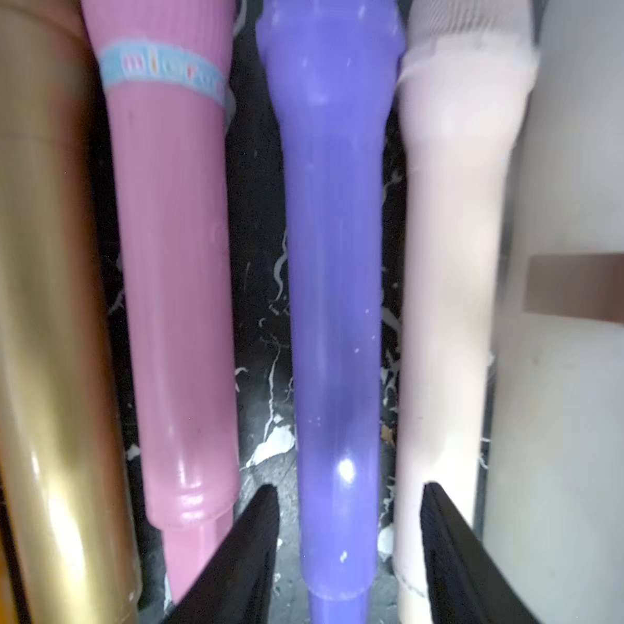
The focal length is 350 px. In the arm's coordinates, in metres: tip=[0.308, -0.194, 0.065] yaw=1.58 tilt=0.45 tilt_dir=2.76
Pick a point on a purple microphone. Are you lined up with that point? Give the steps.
Purple microphone: at (329, 269)
Where the gripper would land: (339, 456)
Gap right in the picture ~ -0.003 m
Gap up in the picture ~ 0.060 m
Picture right, in the arm's axes = (cos(yaw), sin(yaw)) = (cos(1.58), sin(1.58)) = (-0.009, 1.000)
Picture up, in the arm's axes = (-sin(yaw), cos(yaw)) = (-1.000, -0.009)
Move = gap right * picture right + gap up * picture up = -0.003 * (-0.009, 1.000) + 0.060 * (-1.000, -0.009) = (-0.060, -0.004) m
Target = tip + move = (0.308, -0.194) + (-0.060, -0.004) = (0.248, -0.198) m
Length of the move = sqrt((-0.060)**2 + (-0.004)**2) = 0.060 m
Lined up (within 0.02 m)? 0.060 >= 0.02, so no
